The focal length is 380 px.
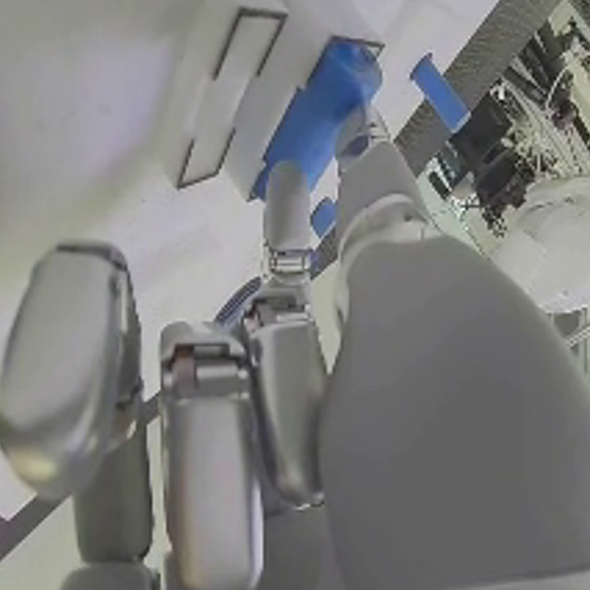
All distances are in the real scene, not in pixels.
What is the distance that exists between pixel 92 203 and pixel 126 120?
2.7cm

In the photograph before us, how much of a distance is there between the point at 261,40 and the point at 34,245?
0.09 m

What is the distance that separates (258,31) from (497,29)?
336 mm

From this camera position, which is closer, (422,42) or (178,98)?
(178,98)

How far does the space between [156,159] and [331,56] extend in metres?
0.06

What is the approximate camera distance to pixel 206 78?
0.305 feet

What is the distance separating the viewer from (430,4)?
16.7cm

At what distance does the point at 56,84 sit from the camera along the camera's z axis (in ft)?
0.24

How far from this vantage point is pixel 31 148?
0.263 feet

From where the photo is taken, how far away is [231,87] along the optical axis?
0.328 ft

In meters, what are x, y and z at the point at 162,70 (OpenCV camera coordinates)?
(-0.038, -0.049, 0.094)

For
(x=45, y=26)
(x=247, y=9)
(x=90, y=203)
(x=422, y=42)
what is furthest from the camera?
(x=422, y=42)

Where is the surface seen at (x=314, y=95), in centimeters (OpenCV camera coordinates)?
(0.5, -5.2, 11.4)

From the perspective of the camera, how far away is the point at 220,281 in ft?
0.85

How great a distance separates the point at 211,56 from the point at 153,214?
6.6 centimetres

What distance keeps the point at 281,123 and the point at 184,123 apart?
0.118ft

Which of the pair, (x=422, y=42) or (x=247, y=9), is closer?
(x=247, y=9)

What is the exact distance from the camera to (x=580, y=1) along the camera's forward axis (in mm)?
1602

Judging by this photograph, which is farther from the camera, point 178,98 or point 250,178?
point 250,178

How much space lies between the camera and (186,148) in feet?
0.35

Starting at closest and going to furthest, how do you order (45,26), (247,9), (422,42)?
1. (45,26)
2. (247,9)
3. (422,42)

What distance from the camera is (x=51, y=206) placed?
9.9 centimetres

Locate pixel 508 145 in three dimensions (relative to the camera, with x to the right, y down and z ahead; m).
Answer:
(0.930, -0.535, 1.412)
